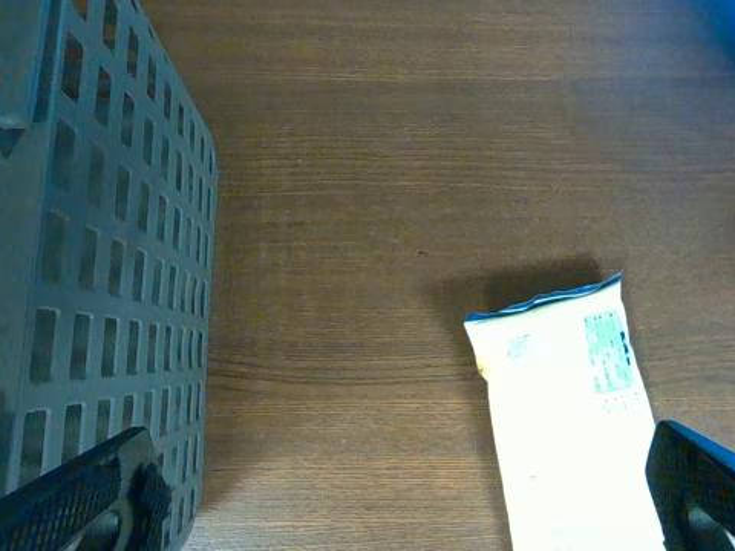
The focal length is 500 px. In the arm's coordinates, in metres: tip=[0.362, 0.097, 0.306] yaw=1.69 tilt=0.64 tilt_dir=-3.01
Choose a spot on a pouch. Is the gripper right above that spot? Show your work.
Pouch: at (565, 414)
Going straight down, the gripper lands at: (411, 388)
Offset right in the picture ~ 0.118 m
Offset up in the picture ~ -0.017 m
Picture right, in the arm's axes = (cos(yaw), sin(yaw)) = (cos(1.69), sin(1.69)) = (-0.119, 0.993)
Picture up, in the arm's axes = (-sin(yaw), cos(yaw)) = (-0.993, -0.119)
Move = offset right * picture right + offset up * picture up = 0.118 * (-0.119, 0.993) + (-0.017) * (-0.993, -0.119) = (0.003, 0.119) m
Target = tip + move = (0.362, 0.097) + (0.003, 0.119) = (0.365, 0.216) m
Distance to move = sqrt(0.003**2 + 0.119**2) = 0.119 m
Lined up (within 0.02 m)? 0.119 >= 0.02, so no
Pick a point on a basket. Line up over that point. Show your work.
Basket: at (68, 230)
Going straight down, the gripper lands at: (411, 388)
Offset right in the picture ~ -0.137 m
Offset up in the picture ~ 0.069 m
Picture right, in the arm's axes = (cos(yaw), sin(yaw)) = (cos(1.69), sin(1.69)) = (-0.119, 0.993)
Picture up, in the arm's axes = (-sin(yaw), cos(yaw)) = (-0.993, -0.119)
Move = offset right * picture right + offset up * picture up = -0.137 * (-0.119, 0.993) + 0.069 * (-0.993, -0.119) = (-0.052, -0.144) m
Target = tip + move = (0.362, 0.097) + (-0.052, -0.144) = (0.310, -0.047) m
Distance to move = sqrt((-0.052)**2 + (-0.144)**2) = 0.153 m
Already lined up (within 0.02 m)? 0.153 >= 0.02, so no
